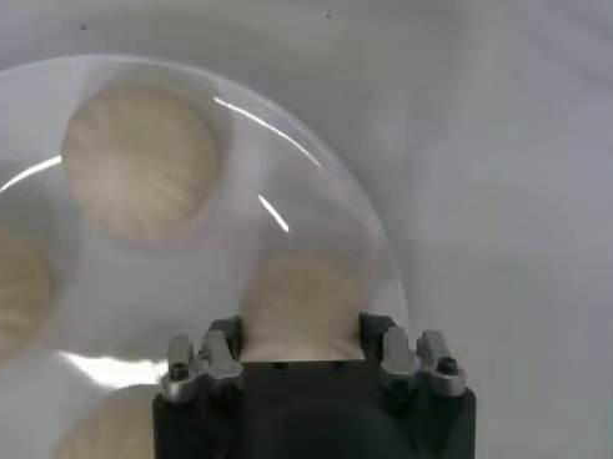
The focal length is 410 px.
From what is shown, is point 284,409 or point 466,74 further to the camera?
point 466,74

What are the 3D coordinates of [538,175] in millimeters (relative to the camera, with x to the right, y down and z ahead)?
(159, -37, 288)

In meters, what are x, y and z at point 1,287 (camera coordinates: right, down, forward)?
(-0.142, 0.027, 0.185)

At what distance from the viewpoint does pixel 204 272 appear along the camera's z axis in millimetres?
237

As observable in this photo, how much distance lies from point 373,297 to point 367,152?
0.092m

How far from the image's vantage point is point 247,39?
10.23 inches

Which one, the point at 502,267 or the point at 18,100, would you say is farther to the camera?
the point at 502,267

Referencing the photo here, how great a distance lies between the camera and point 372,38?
27.5cm

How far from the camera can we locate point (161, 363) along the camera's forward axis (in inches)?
9.03

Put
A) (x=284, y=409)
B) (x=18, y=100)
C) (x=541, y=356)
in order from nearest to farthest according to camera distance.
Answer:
(x=284, y=409) < (x=18, y=100) < (x=541, y=356)

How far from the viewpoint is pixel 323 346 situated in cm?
21.9

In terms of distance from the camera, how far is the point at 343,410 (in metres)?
0.133

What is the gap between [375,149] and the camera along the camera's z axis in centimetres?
26.8

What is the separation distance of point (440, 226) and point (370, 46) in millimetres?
127

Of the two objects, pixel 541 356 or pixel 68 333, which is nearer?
pixel 68 333

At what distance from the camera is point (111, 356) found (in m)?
0.225

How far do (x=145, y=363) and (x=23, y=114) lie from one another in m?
0.150

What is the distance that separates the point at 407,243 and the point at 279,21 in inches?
6.48

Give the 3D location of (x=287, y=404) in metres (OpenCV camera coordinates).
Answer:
(-0.006, 0.059, 0.138)

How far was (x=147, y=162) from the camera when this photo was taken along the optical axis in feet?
0.688

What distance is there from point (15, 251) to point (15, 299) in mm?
26

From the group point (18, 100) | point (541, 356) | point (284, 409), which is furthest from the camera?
point (541, 356)

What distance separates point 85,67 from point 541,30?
0.301 m
